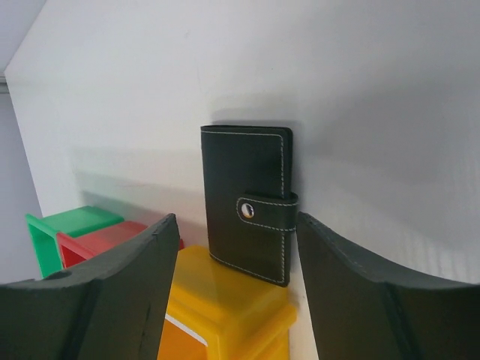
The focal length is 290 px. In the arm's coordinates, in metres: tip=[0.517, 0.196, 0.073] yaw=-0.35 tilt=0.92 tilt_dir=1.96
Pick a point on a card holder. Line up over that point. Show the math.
Card holder: pixel (250, 200)
Spot straight below the gripper: (281, 200)
Offset right in the picture ~ -0.021 m
Offset up in the picture ~ -0.003 m
Picture right, in the arm's axes = (cos(yaw), sin(yaw)) = (cos(-0.35), sin(-0.35)) = (0.939, -0.343)
Picture up, in the arm's axes = (-sin(yaw), cos(yaw)) = (0.343, 0.939)
Move = offset right * picture right + offset up * picture up = -0.021 * (0.939, -0.343) + (-0.003) * (0.343, 0.939) = (-0.021, 0.004) m
Goal = tip + move = (0.517, 0.196) + (-0.021, 0.004) = (0.496, 0.200) m
Length of the move = sqrt((-0.021)**2 + 0.004**2) = 0.021 m
Lined up before moving (within 0.02 m)? 0.021 >= 0.02, so no
